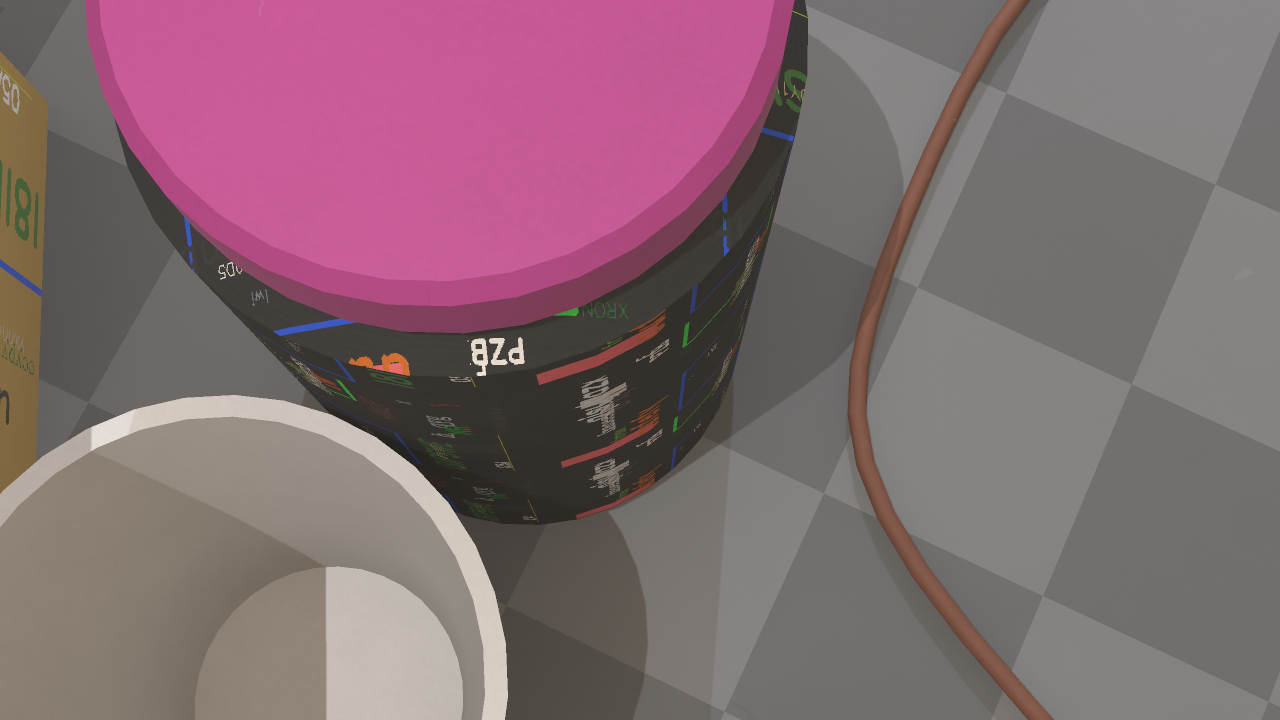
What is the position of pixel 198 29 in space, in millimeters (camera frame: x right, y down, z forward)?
(-45, -33, 165)

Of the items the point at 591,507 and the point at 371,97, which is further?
the point at 591,507

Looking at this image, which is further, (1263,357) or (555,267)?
(1263,357)

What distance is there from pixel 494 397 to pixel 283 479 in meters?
0.07

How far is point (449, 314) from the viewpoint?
0.536 ft

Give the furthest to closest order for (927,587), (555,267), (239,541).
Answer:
(927,587) → (239,541) → (555,267)

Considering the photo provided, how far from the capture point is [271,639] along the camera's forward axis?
298 millimetres

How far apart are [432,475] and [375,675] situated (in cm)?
6.0

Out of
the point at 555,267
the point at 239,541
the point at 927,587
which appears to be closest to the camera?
the point at 555,267

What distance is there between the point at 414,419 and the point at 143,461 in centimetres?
4.9

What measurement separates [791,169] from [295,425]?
0.14 meters

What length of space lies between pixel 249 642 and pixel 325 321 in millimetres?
140

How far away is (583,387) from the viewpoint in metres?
0.19

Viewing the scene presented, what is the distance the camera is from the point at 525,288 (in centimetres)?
16.0

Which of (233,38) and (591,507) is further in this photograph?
(591,507)

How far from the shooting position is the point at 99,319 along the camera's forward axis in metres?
0.32

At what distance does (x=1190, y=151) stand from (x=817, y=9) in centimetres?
7.9

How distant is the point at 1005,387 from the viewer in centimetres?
31.3

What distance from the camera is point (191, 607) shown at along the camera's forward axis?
0.927 feet

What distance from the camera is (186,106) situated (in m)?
0.16

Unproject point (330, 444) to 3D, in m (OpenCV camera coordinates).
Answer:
(-0.042, 0.012, 0.223)

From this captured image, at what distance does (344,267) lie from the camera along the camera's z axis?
0.16 metres

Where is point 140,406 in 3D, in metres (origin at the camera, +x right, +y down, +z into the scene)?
(-0.095, 0.009, 0.312)
